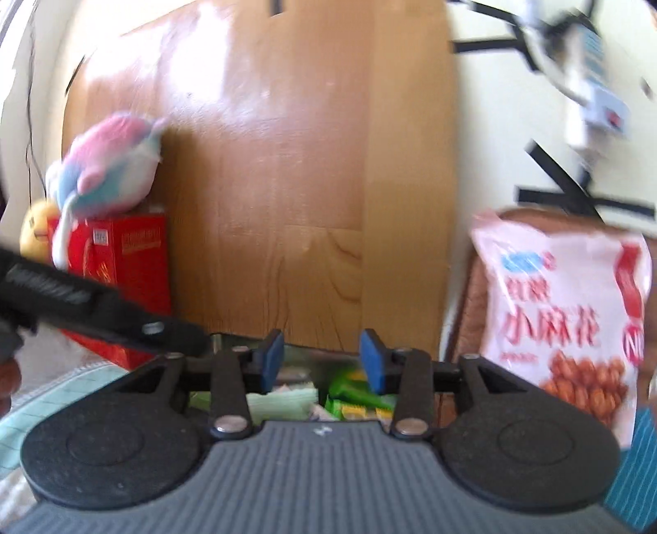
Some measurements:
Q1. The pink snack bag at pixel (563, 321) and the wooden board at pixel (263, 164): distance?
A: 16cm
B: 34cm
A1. B

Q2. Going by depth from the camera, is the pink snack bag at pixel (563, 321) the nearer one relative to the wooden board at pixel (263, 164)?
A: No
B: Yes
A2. B

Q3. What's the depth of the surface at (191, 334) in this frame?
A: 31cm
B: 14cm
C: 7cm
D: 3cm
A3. B

